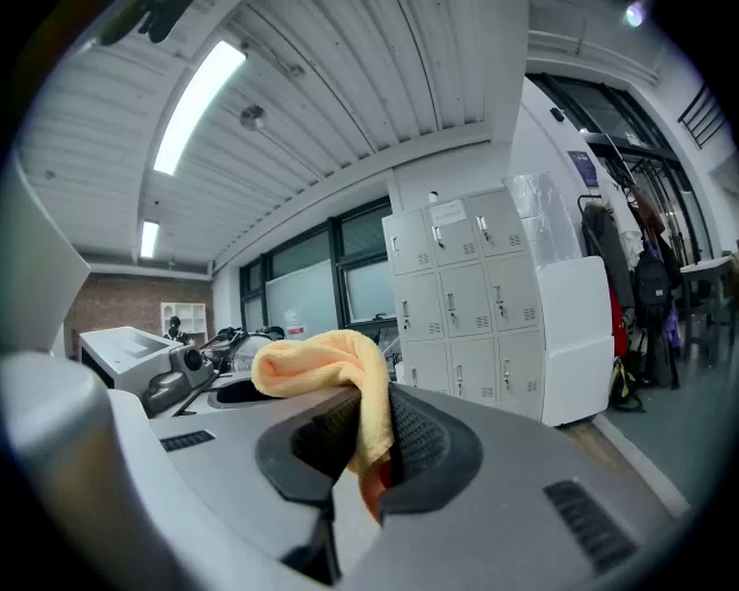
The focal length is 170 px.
The surface at (x=470, y=156) to the surface at (x=386, y=271), how far? Reply in plain English.
Estimated: 1.61 metres.
The surface at (x=225, y=271) to the surface at (x=305, y=244), how far? Reply in plain English.
Estimated: 2.53 metres.
The surface at (x=293, y=312) to the surface at (x=327, y=184), how far? Reply in plain English.
Estimated: 1.70 metres.
The surface at (x=225, y=271) further away than the surface at (x=293, y=312)? Answer yes or no.
yes
